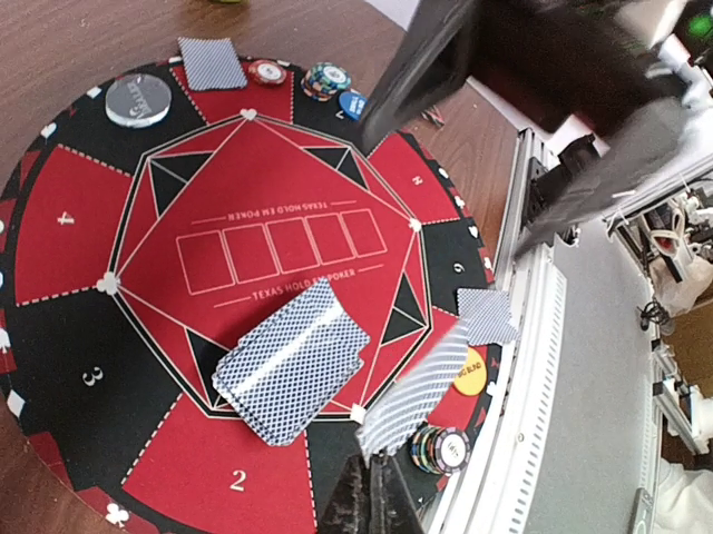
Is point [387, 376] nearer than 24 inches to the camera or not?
Yes
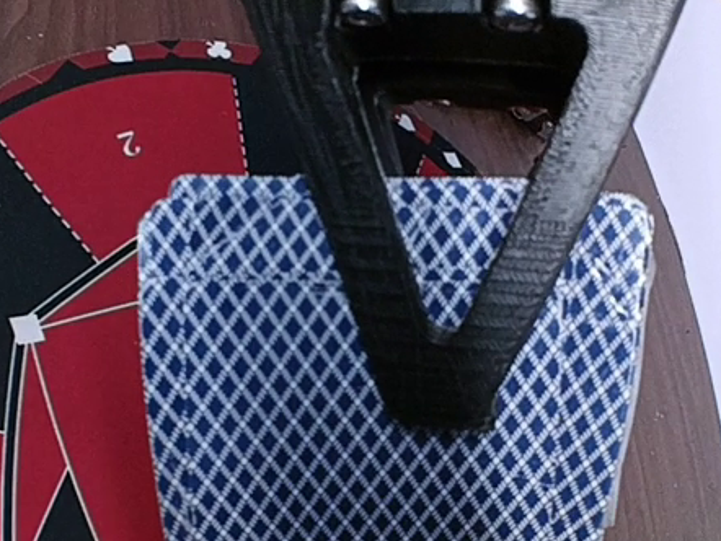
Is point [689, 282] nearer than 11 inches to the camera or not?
No
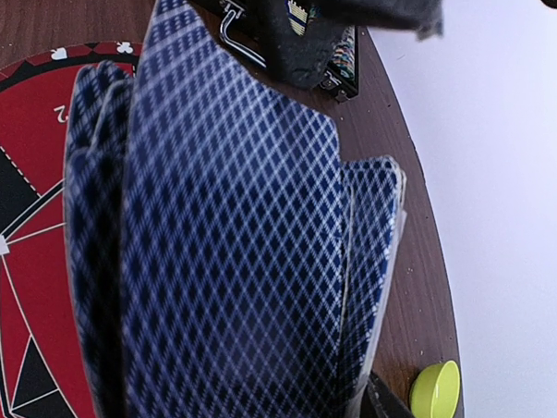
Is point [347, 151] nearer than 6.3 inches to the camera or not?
No
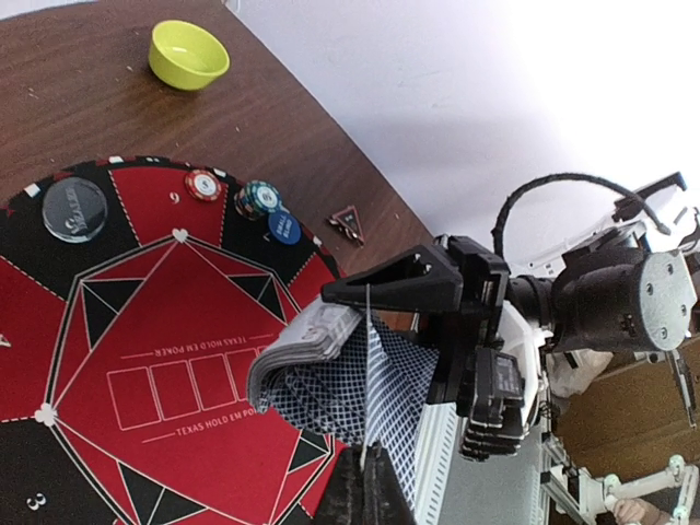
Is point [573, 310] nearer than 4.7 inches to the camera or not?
No
